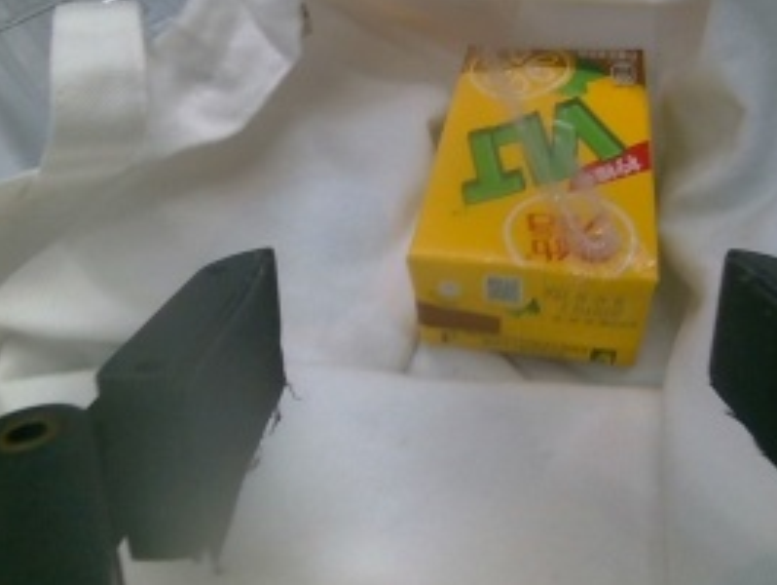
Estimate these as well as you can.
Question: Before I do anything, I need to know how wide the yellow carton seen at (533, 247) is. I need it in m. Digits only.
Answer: 0.063

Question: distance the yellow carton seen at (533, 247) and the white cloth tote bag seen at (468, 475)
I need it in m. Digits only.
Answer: 0.059

